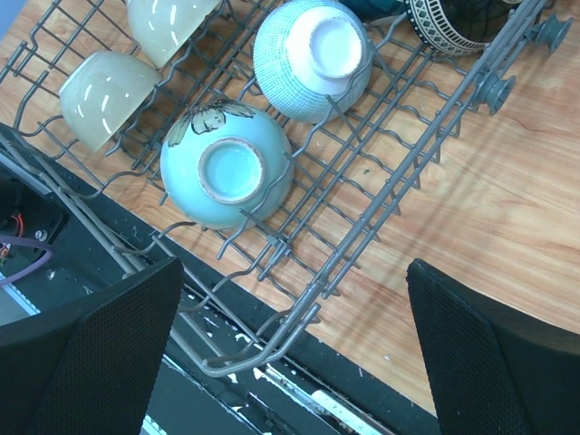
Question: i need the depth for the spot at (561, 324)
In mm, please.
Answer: 281

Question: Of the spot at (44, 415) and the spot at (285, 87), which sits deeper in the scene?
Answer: spot at (285, 87)

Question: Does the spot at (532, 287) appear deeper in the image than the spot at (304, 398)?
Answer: no

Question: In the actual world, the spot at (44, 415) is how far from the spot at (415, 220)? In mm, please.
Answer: 308

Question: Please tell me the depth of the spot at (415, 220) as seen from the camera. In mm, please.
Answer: 338

